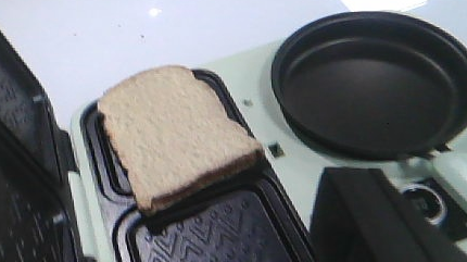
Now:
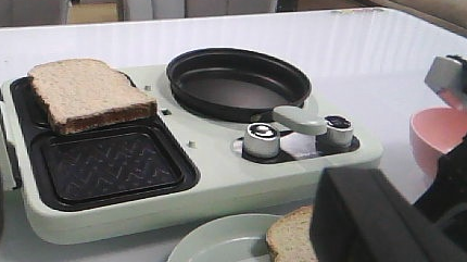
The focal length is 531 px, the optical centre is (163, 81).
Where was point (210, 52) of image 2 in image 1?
[327, 22]
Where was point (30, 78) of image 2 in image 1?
[101, 116]
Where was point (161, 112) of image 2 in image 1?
[270, 151]
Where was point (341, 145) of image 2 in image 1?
out of view
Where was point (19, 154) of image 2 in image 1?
[102, 261]
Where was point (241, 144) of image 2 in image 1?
hidden
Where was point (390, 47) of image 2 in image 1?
out of view
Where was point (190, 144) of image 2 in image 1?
hidden
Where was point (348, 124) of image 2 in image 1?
out of view
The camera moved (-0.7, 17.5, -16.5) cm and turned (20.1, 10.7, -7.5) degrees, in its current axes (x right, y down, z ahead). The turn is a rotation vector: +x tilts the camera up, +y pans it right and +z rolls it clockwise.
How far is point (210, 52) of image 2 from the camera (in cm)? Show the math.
In image 1: (327, 22)
Lens distortion: small
With the camera's turn undone = (327, 22) rotated by (-20.1, -10.7, 7.5) degrees = (219, 225)
Shift in y = 225 - 52 = 173 px
Pixels from centre = 225 - 81 = 144 px
Depth = (focal length * move down - pixels from centre * move ahead) / shift = (531 * 17.5 - 144 * (-16.5)) / 173 = (9292.5 - (-2376)) / 173 = 11668.5 / 173 = 67.4 cm
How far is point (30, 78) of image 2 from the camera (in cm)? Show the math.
In image 1: (101, 116)
Lens distortion: small
With the camera's turn undone = (101, 116) rotated by (-20.1, -10.7, 7.5) degrees = (-32, 305)
Shift in y = 305 - 78 = 227 px
Pixels from centre = 305 - 81 = 224 px
Depth = (focal length * move down - pixels from centre * move ahead) / shift = (531 * 17.5 - 224 * (-16.5)) / 227 = (9292.5 - (-3696)) / 227 = 12988.5 / 227 = 57.2 cm
